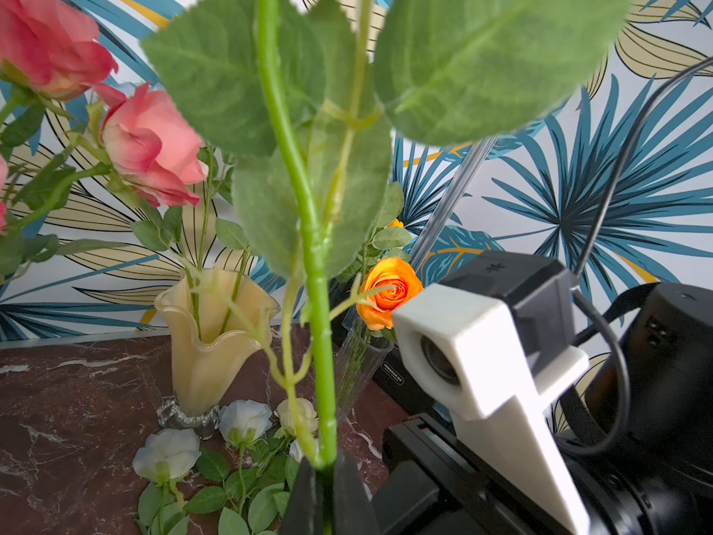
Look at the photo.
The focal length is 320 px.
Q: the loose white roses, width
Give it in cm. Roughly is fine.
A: 7 centimetres
